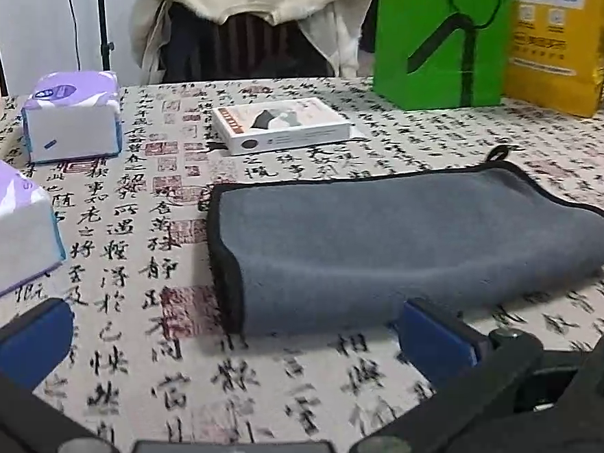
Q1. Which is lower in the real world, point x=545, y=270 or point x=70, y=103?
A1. point x=545, y=270

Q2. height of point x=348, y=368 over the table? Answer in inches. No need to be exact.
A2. 0

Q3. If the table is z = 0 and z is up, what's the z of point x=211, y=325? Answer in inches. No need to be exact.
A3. 0

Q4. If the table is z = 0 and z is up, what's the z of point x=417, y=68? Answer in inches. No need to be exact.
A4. 2

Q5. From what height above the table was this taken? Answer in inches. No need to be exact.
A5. 8

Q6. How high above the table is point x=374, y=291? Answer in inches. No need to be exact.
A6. 1

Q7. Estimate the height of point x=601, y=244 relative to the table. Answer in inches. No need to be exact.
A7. 1

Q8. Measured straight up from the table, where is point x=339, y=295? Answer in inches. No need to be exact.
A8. 1

